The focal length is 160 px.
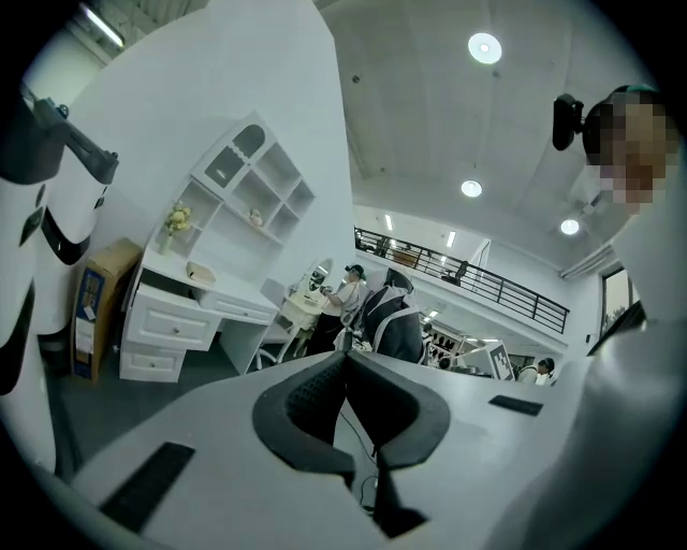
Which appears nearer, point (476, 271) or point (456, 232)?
point (476, 271)

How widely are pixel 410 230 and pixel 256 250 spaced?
623.8 centimetres

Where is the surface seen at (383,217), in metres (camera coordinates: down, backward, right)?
(-2.375, -6.549, 1.636)

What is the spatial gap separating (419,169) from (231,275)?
20.566 feet

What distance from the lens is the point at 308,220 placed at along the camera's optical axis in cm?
212.0

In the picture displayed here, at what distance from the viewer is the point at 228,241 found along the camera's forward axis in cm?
133.9

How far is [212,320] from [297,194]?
63.32 inches

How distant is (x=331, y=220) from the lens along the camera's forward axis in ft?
8.256

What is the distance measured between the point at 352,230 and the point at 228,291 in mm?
2620

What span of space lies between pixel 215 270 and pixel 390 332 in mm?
1631

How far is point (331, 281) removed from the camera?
3197mm

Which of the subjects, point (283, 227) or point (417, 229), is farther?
point (417, 229)

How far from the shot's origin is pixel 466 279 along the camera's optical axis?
4.857m

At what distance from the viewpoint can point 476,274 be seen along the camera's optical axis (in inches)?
183.99

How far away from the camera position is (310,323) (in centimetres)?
224.2

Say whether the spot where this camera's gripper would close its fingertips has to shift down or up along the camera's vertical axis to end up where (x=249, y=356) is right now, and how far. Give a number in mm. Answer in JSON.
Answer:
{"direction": "down", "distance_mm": 782}

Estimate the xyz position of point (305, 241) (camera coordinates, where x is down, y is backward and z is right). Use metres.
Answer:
(-0.458, -2.224, -0.561)

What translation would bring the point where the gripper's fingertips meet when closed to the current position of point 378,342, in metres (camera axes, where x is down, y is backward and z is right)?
(0.028, -0.071, 0.031)

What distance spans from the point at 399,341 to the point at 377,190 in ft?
22.026

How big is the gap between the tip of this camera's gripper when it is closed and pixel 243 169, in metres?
1.445

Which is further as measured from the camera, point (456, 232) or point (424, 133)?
point (456, 232)

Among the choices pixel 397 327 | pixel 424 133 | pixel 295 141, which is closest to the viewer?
pixel 397 327

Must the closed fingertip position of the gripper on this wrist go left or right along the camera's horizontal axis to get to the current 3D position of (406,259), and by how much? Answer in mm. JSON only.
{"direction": "right", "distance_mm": 2212}

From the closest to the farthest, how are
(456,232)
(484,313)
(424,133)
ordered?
(424,133) < (484,313) < (456,232)

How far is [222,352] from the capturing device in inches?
58.51

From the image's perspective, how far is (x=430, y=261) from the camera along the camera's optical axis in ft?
17.666

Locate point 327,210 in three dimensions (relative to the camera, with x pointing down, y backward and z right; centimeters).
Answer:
(-96.2, -234.4, -26.0)
